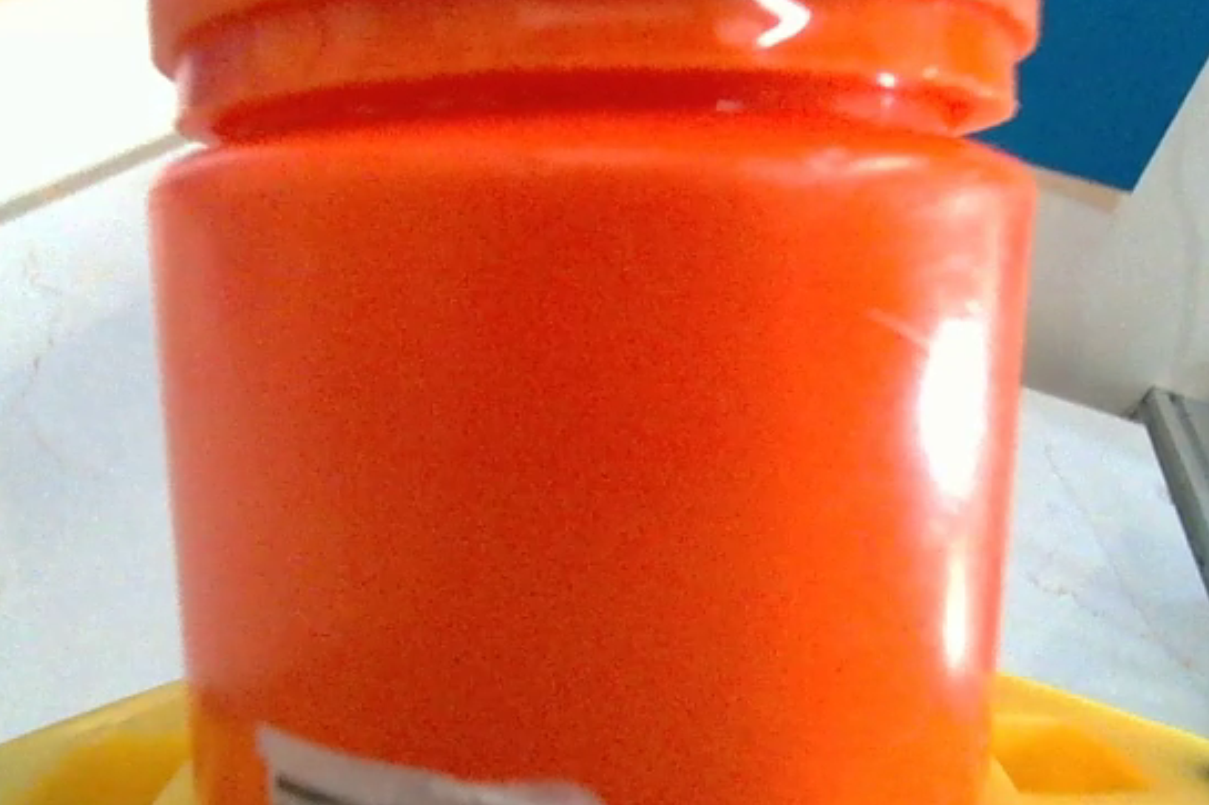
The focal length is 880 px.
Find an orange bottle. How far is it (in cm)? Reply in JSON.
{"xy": [591, 258], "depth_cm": 4.4}
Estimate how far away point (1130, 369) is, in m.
0.610
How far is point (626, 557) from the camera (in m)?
0.047
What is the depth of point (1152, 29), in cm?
51.1
